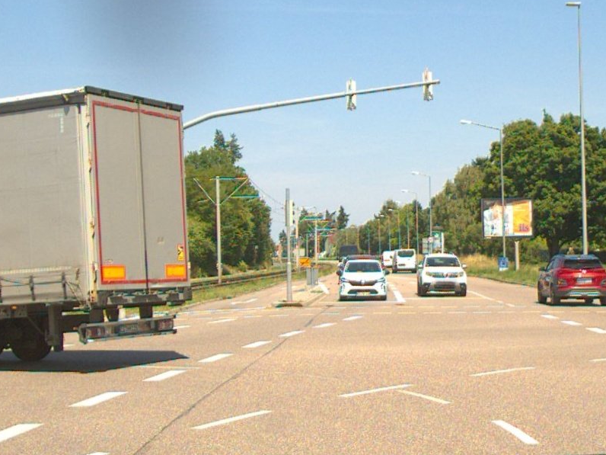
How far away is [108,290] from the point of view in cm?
1720

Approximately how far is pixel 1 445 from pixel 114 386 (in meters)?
5.11

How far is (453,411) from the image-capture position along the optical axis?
12064 millimetres

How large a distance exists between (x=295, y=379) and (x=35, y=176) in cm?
498

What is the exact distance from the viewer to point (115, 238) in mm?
17369

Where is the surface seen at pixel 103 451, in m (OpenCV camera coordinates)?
(-1.61, 1.72, 10.01)

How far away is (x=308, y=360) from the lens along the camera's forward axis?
18639 mm

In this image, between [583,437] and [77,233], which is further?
[77,233]

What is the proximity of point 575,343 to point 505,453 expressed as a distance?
11.7 m

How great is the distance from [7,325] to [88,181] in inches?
153

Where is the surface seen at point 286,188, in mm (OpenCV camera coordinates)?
(-517, -1199, 40114)

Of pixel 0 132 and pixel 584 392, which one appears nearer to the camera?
pixel 584 392

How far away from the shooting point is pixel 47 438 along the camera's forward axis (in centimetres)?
1079

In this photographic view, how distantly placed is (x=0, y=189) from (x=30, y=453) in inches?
336

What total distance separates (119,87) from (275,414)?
708cm

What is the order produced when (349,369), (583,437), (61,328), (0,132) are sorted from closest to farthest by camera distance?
(583,437) → (349,369) → (0,132) → (61,328)

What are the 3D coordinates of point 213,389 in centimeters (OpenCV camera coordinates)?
(-106, 183, 1470)

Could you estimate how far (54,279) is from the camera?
57.7 ft

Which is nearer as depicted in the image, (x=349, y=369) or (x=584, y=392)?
(x=584, y=392)

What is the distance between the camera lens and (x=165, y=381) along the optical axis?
15979mm

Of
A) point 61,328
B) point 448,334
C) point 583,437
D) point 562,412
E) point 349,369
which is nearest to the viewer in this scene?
point 583,437

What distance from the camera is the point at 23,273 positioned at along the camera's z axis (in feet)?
59.0

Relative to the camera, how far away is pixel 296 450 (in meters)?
9.94
